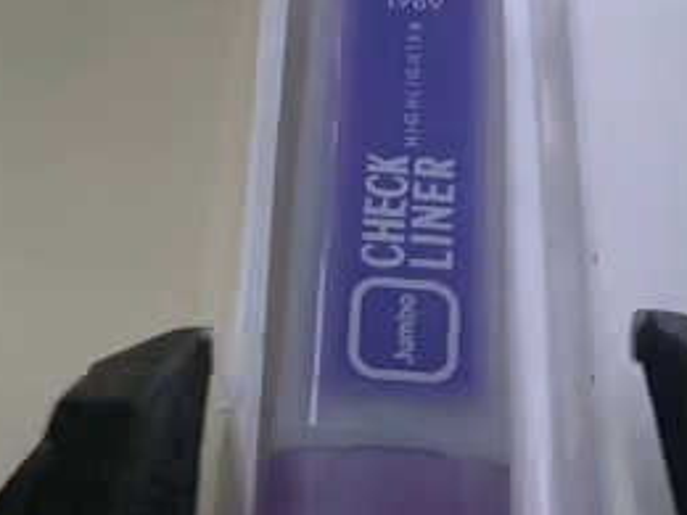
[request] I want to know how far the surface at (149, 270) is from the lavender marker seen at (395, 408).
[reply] Just about 3.9 cm.
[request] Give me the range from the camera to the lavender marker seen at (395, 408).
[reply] Its depth is about 11.0 cm.
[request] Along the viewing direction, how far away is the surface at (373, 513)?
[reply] The surface at (373, 513) sits about 10.5 cm away.
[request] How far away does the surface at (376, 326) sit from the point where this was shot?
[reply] The camera is 11.4 cm from the surface at (376, 326).
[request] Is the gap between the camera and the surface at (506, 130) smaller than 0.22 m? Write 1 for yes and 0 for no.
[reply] 1
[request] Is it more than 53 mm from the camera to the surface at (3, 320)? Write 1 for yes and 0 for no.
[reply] 1
